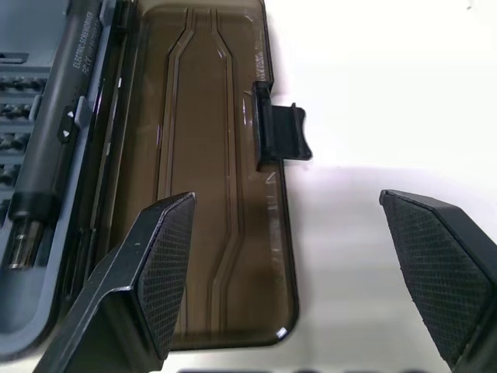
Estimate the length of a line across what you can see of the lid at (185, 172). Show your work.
True size ≈ 8.5 cm
Edges: (111, 166), (284, 180)
Size in the image = √((284 − 111)² + (180 − 166)²) = 174 px
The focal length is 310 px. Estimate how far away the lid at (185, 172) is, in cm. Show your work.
Distance = focal length × true size ÷ size in the image = 310 × 8.5 ÷ 174 = 15.1 cm
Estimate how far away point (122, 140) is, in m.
0.156
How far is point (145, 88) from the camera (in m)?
0.173
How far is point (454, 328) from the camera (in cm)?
6.6
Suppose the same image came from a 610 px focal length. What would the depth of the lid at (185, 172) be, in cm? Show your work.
Distance = focal length × true size ÷ size in the image = 610 × 8.5 ÷ 174 = 29.8 cm
